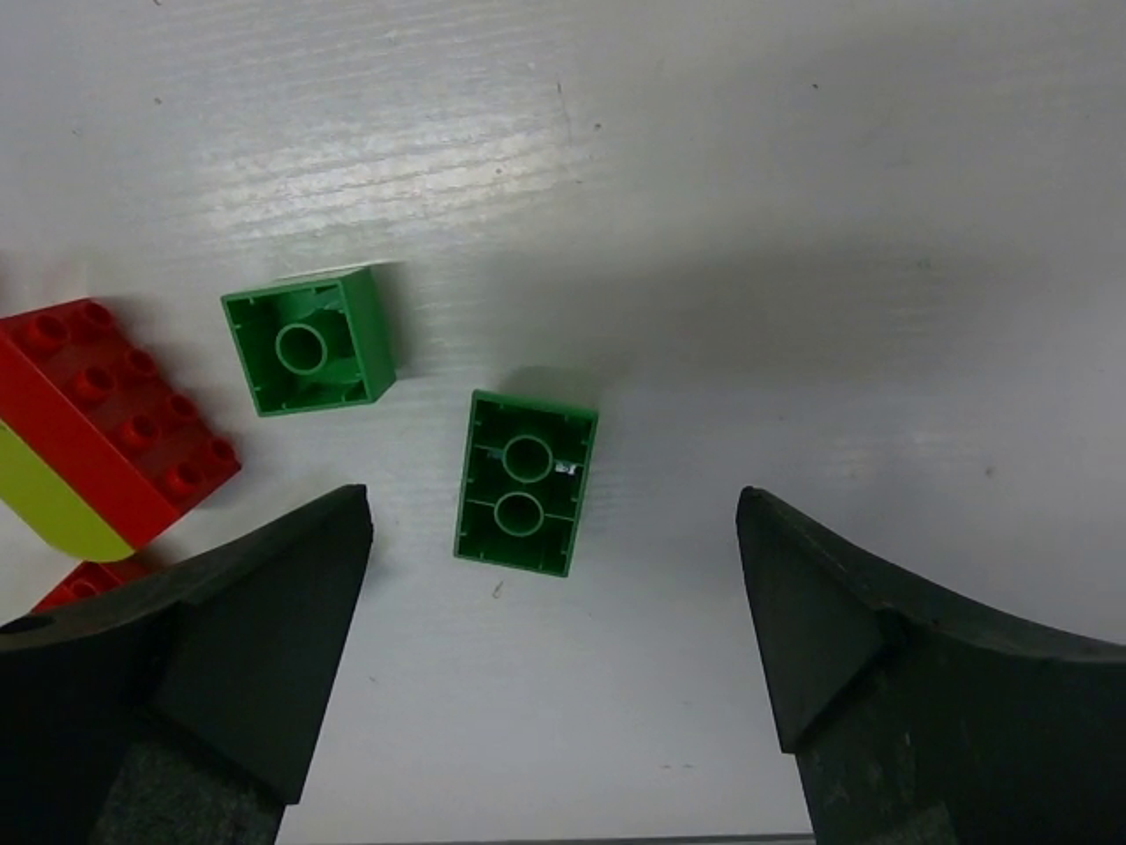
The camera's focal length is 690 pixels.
<question>If the image is cropped to the columns between its left edge and the red lego seen at (x=88, y=400)'s center, is the green brick seen at (x=530, y=448)'s center inside the crop?</question>
<answer>No</answer>
<question>After trading the spots of the green brick seen at (x=530, y=448) and the red lego seen at (x=88, y=400), which way would the green brick seen at (x=530, y=448) have moved in the picture, right or left?</question>
<answer>Left</answer>
